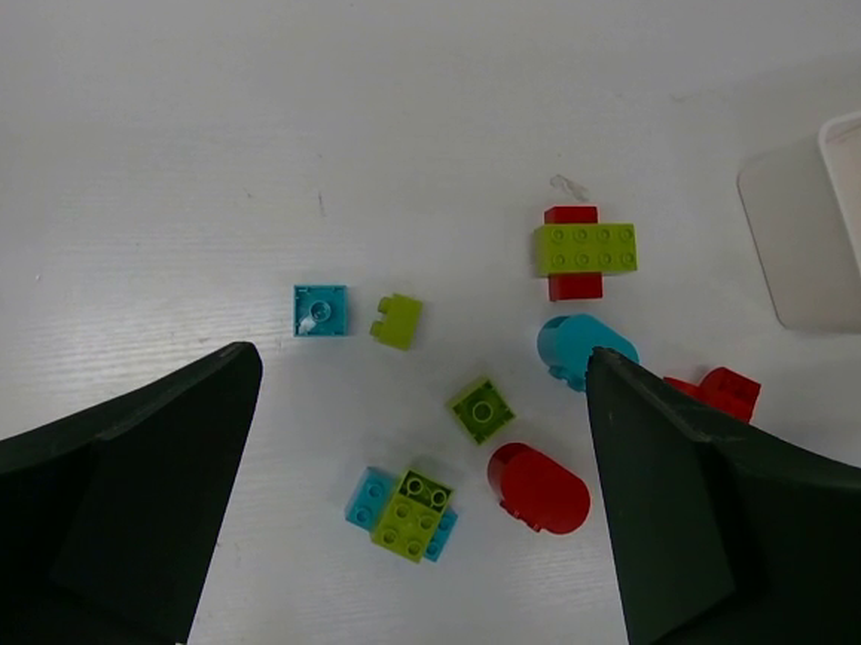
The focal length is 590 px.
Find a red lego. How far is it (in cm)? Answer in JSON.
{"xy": [537, 489], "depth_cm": 36.2}
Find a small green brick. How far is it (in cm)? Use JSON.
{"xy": [478, 406], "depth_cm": 37.4}
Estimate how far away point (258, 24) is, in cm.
38.4
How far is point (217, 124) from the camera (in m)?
0.374
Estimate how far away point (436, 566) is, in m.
0.377
